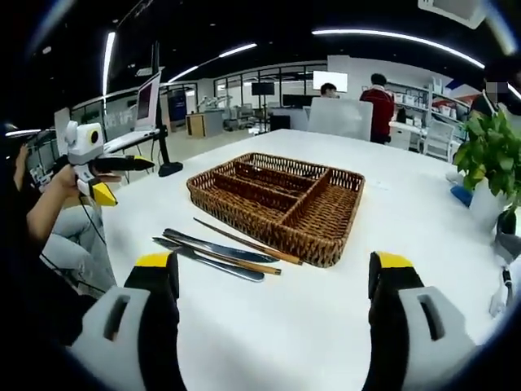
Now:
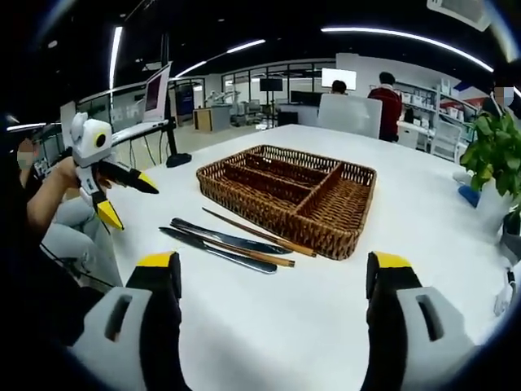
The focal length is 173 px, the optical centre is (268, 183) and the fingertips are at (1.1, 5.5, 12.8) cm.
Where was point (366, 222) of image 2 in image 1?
[351, 230]
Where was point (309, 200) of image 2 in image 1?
[295, 210]
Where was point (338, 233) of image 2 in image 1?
[322, 242]
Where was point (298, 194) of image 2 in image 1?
[285, 202]
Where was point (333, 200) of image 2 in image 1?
[321, 207]
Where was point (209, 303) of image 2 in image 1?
[201, 310]
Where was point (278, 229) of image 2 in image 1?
[265, 238]
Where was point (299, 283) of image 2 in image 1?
[286, 290]
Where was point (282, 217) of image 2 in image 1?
[268, 228]
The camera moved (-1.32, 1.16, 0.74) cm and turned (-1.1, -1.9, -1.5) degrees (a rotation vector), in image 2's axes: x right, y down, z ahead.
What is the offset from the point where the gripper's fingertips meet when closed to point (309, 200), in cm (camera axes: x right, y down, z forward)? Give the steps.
Same point in image 1: (295, 210)
Lens distortion: small
Corrected for the turn = (295, 210) rotated by (1.1, 1.9, 1.5) degrees = (300, 208)
Shift in x = 300 − 309 = -9 px, too small to triangulate
Depth by eye ≈ 27.9 cm
Right of the camera ≈ 6.8 cm
Down from the camera ≈ 2.9 cm
Offset = (right, down, depth) − fingertips = (6.8, 2.9, 27.9) − (1.1, 5.5, 12.8) = (5.7, -2.6, 15.1) cm
Between the fingers? no
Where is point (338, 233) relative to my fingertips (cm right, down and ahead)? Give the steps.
Same point in image 1: (322, 242)
Lens distortion: too large to triangulate
Depth by eye ≈ 19.6 cm
Right of the camera ≈ 8.6 cm
Down from the camera ≈ 6.2 cm
Offset = (right, down, depth) − fingertips = (8.6, 6.2, 19.6) − (1.1, 5.5, 12.8) = (7.5, 0.7, 6.8) cm
Between the fingers? no
